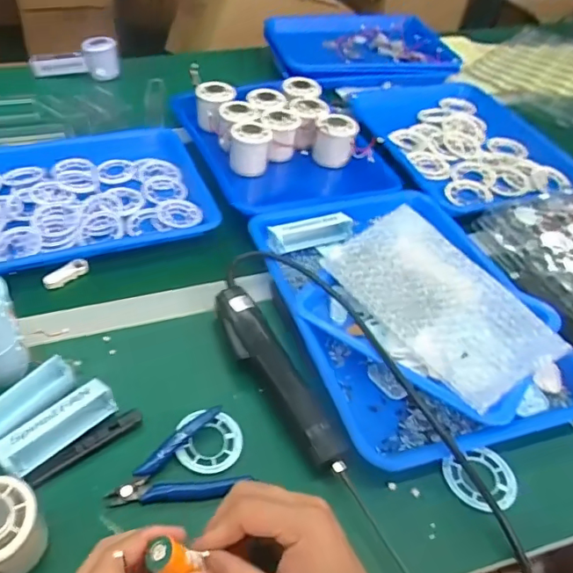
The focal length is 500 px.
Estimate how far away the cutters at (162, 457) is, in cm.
41.7
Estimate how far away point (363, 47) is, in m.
0.98
